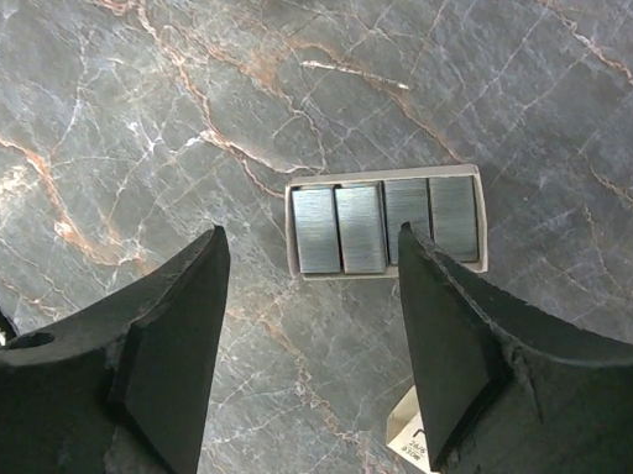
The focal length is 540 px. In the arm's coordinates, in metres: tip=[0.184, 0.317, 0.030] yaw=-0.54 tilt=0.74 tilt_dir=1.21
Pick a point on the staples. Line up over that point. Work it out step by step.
Staples: pixel (385, 224)
Spot straight below the gripper: (318, 228)
Error right in the picture ≈ 0.020 m
Error up in the picture ≈ 0.002 m
Picture right, in the arm's axes = (cos(yaw), sin(yaw)) = (cos(-0.54), sin(-0.54)) = (0.858, -0.514)
Picture up, in the arm's axes = (-sin(yaw), cos(yaw)) = (0.514, 0.858)
Move = error right · picture right + error up · picture up = 0.020 · (0.858, -0.514) + 0.002 · (0.514, 0.858) = (0.018, -0.009) m
Goal = tip + move = (0.184, 0.317) + (0.018, -0.009) = (0.202, 0.308) m
Length of the move = √(0.018² + (-0.009)²) = 0.02012 m
Lined up to begin with (within 0.02 m)? 0.02012 ≥ 0.02, so no
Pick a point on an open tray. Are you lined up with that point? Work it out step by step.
Open tray: pixel (386, 175)
Spot straight below the gripper: (318, 228)
Error right in the picture ≈ 0.021 m
Error up in the picture ≈ 0.016 m
Picture right, in the arm's axes = (cos(yaw), sin(yaw)) = (cos(-0.54), sin(-0.54)) = (0.858, -0.514)
Picture up, in the arm's axes = (-sin(yaw), cos(yaw)) = (0.514, 0.858)
Move = error right · picture right + error up · picture up = 0.021 · (0.858, -0.514) + 0.016 · (0.514, 0.858) = (0.026, 0.003) m
Goal = tip + move = (0.184, 0.317) + (0.026, 0.003) = (0.210, 0.320) m
Length of the move = √(0.026² + 0.003²) = 0.026 m
Lined up (within 0.02 m)? 0.026 ≥ 0.02, so no
